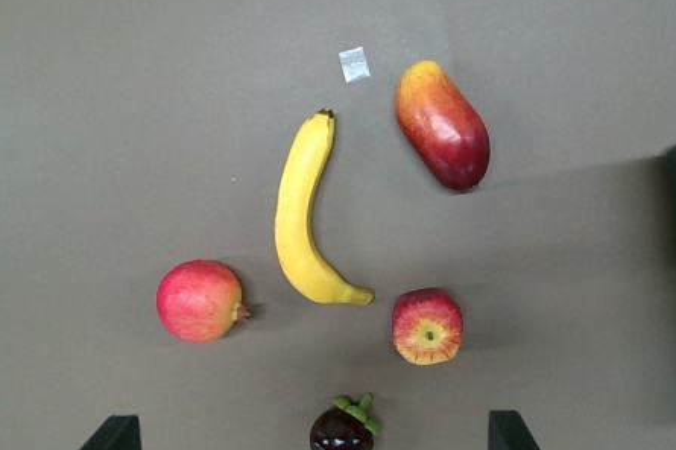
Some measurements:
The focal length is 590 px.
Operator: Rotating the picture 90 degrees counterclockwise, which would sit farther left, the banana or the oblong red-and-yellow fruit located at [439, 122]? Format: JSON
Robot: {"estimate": "the oblong red-and-yellow fruit"}
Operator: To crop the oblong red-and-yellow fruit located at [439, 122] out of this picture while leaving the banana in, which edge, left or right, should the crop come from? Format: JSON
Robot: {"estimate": "right"}
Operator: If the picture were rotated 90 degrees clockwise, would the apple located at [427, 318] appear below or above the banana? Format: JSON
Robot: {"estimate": "below"}
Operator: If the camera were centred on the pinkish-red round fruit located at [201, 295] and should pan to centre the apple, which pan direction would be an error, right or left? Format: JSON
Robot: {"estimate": "left"}
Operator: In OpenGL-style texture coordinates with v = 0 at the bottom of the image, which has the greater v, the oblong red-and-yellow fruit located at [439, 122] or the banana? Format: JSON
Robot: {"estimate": "the oblong red-and-yellow fruit"}
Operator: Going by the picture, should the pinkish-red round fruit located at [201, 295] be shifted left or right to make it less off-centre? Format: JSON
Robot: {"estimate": "right"}
